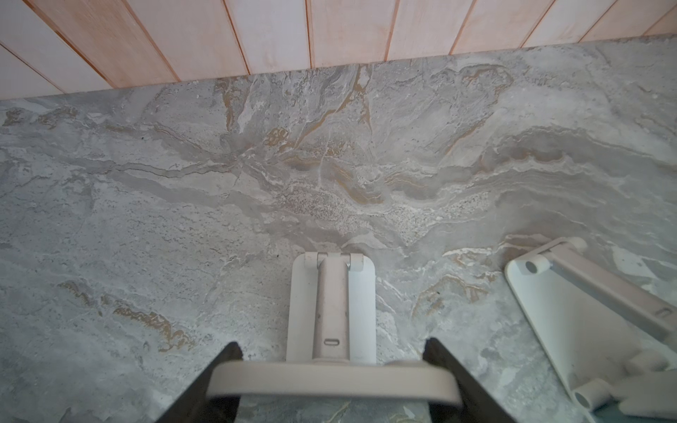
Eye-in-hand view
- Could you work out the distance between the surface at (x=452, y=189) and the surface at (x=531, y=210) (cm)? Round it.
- It's about 7 centimetres.
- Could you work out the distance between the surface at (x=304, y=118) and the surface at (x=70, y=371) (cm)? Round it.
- It's about 27 centimetres.
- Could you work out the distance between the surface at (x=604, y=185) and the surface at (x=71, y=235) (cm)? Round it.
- It's about 48 centimetres.
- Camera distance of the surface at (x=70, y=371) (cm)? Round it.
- That's 18 centimetres.
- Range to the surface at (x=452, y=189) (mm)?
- Close to 215 millimetres.
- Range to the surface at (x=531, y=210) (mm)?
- The camera is 210 millimetres from the surface at (x=531, y=210).
